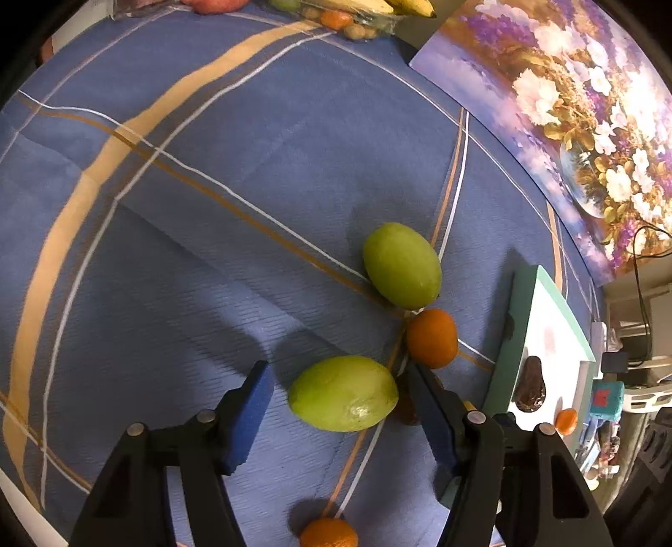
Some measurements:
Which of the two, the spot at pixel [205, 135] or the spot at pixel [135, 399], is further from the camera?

The spot at pixel [205, 135].

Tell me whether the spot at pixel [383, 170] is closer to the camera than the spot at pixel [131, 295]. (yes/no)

No.

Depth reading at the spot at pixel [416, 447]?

Around 5.5 in.

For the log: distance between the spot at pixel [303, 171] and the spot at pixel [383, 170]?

Around 2.3 in.

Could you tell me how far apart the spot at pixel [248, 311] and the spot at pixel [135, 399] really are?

Around 3.2 in.

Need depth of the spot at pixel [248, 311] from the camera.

Around 4.9 in.

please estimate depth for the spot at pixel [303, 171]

Around 6.0 in.

